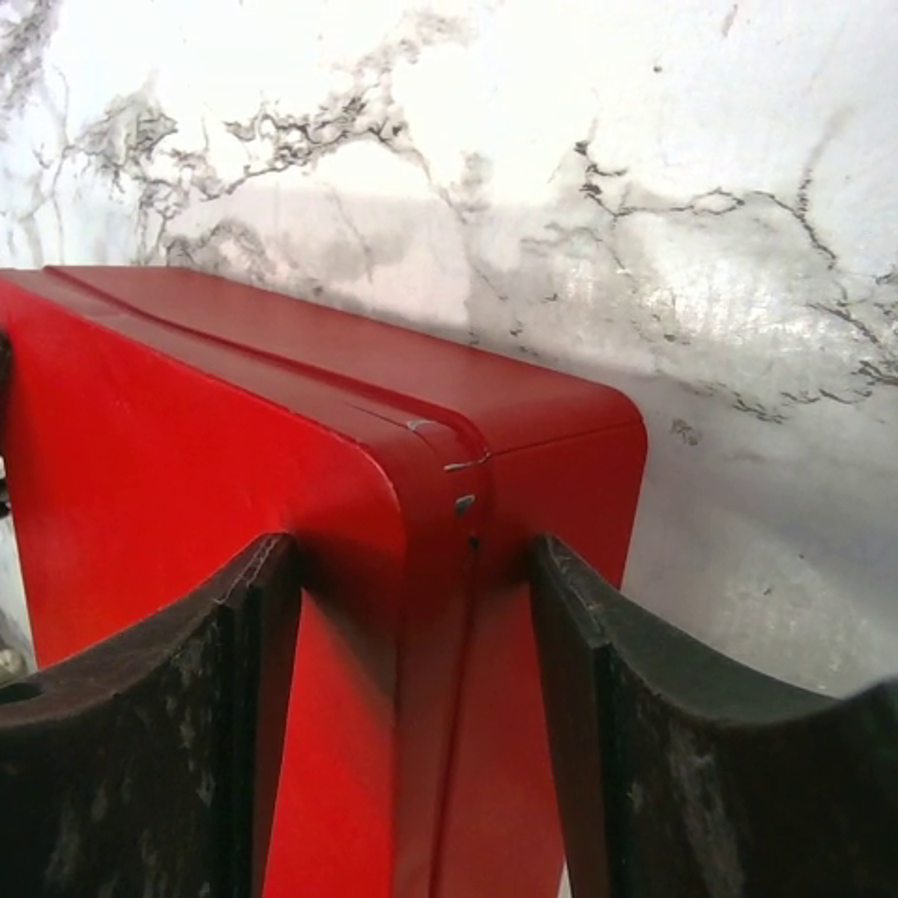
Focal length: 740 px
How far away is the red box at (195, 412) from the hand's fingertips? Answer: 5.9 cm
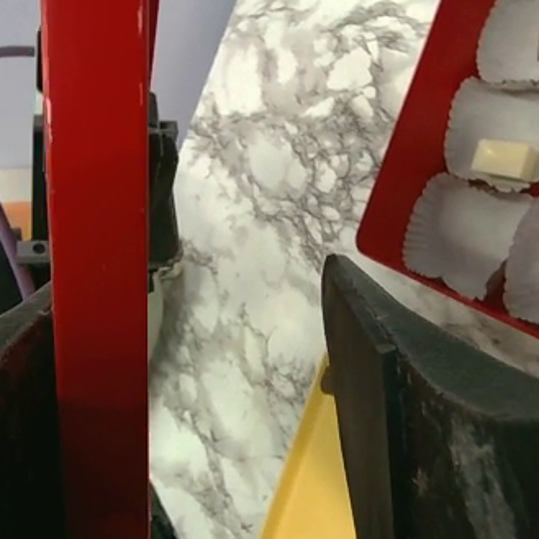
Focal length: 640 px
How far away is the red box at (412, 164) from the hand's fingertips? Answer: 29.1 cm
